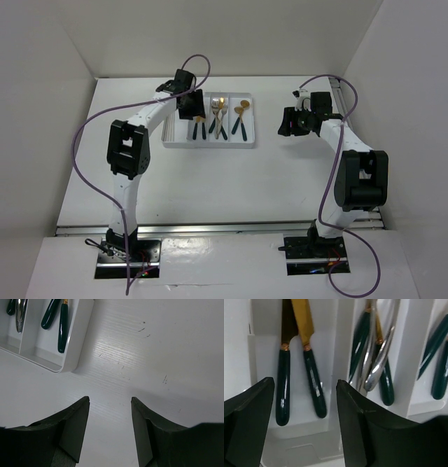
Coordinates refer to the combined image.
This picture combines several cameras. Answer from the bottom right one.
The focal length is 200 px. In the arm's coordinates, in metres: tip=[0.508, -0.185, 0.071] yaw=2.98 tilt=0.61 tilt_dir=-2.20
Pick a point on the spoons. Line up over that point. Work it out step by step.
Spoons: at (444, 369)
Where the gripper would land: (292, 363)
Offset right in the image ≈ 0.184 m
Offset up in the image ≈ -0.024 m
Image right, in the arm's axes = (cos(yaw), sin(yaw)) = (cos(2.98), sin(2.98)) = (-0.987, 0.161)
Image up, in the arm's axes = (-sin(yaw), cos(yaw)) = (-0.161, -0.987)
Move = offset right × image right + offset up × image up = 0.184 × (-0.987, 0.161) + (-0.024) × (-0.161, -0.987) = (-0.178, 0.053) m
Target = tip + move = (0.508, -0.185) + (-0.178, 0.053) = (0.330, -0.132) m
Length of the move = √((-0.178)² + 0.053²) = 0.186 m
Lined up before the move (within 0.02 m)? 0.186 ≥ 0.02, so no
